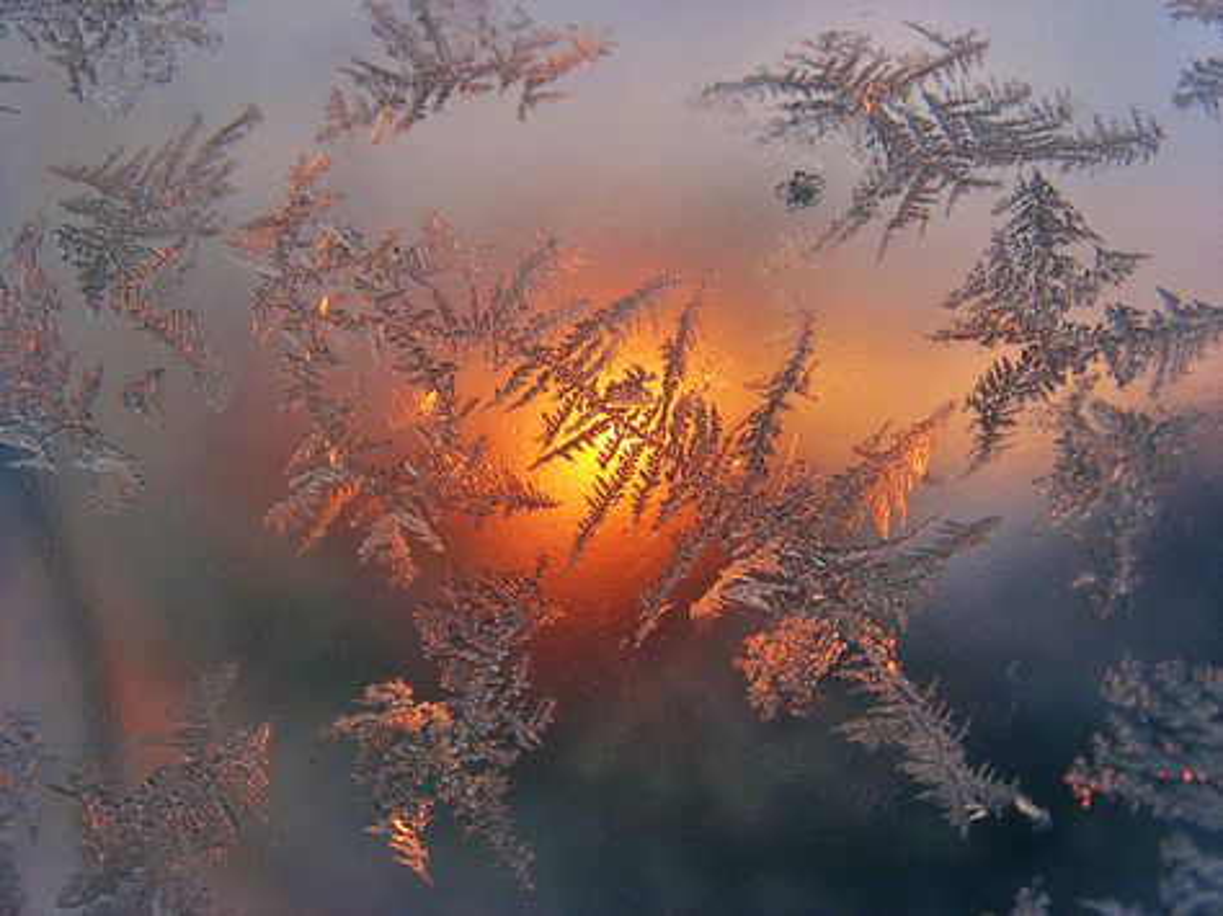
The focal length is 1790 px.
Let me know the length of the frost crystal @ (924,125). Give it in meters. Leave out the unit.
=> 0.039
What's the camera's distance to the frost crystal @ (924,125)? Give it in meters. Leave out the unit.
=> 0.156
